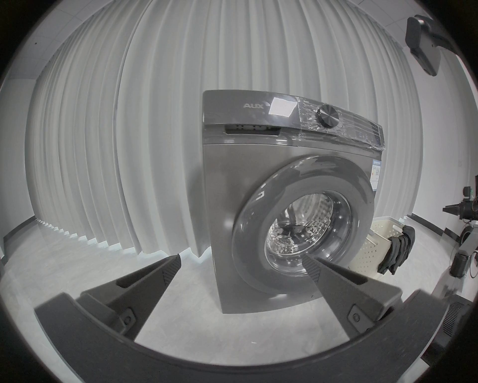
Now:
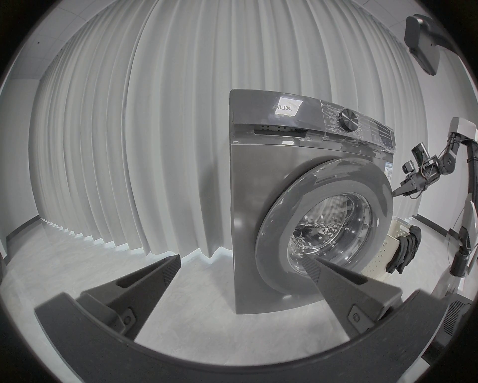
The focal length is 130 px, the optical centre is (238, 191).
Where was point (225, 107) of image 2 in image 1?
hidden
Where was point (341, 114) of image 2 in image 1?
[320, 110]
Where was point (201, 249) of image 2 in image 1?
[191, 249]
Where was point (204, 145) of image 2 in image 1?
[192, 146]
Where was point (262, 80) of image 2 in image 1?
[249, 81]
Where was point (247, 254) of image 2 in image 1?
[226, 253]
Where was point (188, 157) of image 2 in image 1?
[175, 158]
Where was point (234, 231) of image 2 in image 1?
[211, 229]
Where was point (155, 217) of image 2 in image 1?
[146, 216]
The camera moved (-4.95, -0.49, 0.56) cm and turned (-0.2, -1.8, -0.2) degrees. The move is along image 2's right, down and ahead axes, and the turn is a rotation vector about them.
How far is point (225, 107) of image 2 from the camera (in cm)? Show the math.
In image 1: hidden, so can't triangulate
Estimated depth ≈ 64.7 cm
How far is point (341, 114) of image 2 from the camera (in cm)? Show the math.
In image 1: (320, 110)
Lens distortion: too large to triangulate
Estimated depth ≈ 23.8 cm
